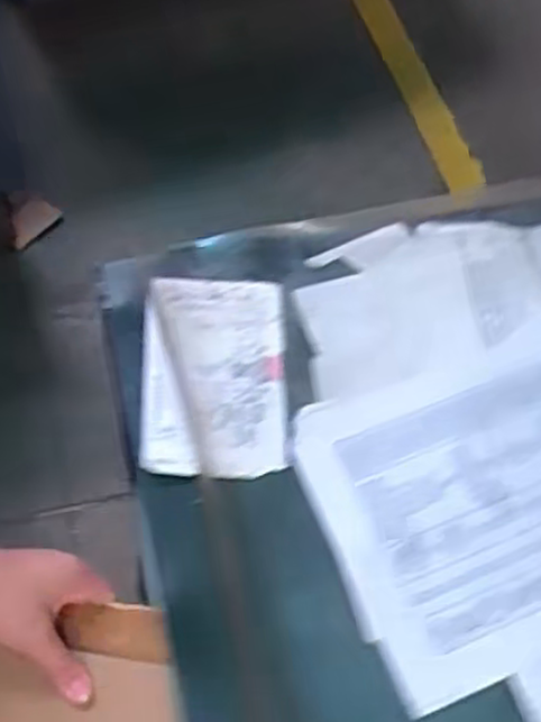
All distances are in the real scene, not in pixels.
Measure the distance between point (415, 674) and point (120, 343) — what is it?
311 millimetres

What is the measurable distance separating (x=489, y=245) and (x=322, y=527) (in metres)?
0.280

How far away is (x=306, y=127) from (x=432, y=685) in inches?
53.78

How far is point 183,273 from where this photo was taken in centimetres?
64.5

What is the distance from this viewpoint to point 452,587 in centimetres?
56.4

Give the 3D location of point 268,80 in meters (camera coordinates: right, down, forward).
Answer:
(-0.006, -0.560, 1.688)

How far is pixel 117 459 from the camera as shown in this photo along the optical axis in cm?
134.3

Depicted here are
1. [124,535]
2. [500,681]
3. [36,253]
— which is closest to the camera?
[500,681]

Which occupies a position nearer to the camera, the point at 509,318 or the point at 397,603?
the point at 397,603

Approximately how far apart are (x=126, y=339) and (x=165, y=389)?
59 millimetres

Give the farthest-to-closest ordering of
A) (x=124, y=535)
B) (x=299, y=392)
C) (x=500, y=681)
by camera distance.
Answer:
(x=124, y=535) > (x=299, y=392) > (x=500, y=681)

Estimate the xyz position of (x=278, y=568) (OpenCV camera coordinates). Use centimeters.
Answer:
(0.5, 13.9, 55.6)

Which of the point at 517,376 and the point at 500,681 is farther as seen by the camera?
the point at 517,376

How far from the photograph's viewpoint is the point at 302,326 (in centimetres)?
63.6

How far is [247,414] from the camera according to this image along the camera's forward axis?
61.0 centimetres

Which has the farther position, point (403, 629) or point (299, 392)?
point (299, 392)

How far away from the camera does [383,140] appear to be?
171.4 centimetres

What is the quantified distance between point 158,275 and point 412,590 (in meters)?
0.295

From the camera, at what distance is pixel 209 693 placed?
513 millimetres

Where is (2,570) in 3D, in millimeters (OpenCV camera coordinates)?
(-172, 135, 522)

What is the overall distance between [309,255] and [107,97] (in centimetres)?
95.1

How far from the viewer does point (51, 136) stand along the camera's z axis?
149.0 cm

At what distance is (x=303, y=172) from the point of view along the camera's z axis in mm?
1715
